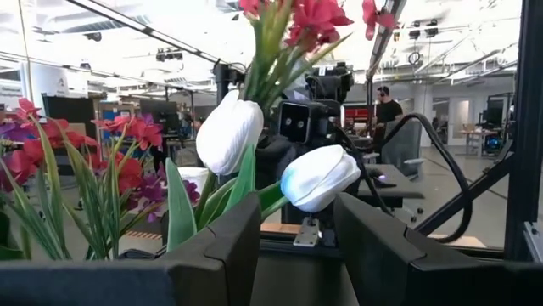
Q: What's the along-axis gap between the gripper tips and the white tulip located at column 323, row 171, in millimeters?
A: 45 mm
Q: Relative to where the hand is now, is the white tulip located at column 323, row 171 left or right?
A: right
